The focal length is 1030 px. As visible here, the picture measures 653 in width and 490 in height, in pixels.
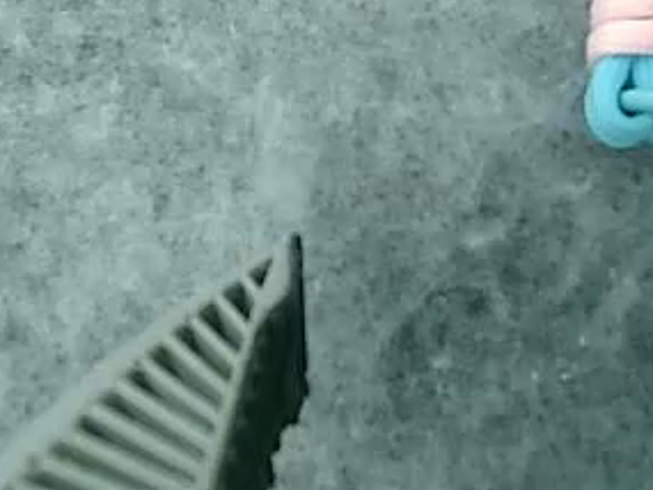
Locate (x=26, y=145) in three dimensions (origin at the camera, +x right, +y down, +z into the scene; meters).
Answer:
(-0.049, -0.016, 0.172)

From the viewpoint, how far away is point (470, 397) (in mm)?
156

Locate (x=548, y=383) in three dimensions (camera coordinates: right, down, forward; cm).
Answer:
(3.3, 2.1, 15.5)

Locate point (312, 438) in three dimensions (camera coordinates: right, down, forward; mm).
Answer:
(-2, 28, 157)

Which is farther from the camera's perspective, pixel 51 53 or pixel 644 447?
pixel 51 53

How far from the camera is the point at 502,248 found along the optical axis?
159 millimetres

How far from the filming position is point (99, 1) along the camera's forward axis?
17.6 centimetres

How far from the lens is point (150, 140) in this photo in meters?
0.170

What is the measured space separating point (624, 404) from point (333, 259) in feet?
0.160

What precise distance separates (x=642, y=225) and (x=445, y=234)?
0.100 ft

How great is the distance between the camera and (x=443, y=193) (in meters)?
0.162

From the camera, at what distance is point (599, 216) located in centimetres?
15.8

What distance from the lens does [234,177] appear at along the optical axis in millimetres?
167

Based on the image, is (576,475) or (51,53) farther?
(51,53)

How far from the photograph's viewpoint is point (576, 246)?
0.158 m

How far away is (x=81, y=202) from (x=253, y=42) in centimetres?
3.8

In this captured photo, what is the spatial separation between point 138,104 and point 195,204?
0.066 ft

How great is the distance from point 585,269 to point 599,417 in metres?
0.022

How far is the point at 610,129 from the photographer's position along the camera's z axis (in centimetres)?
15.3
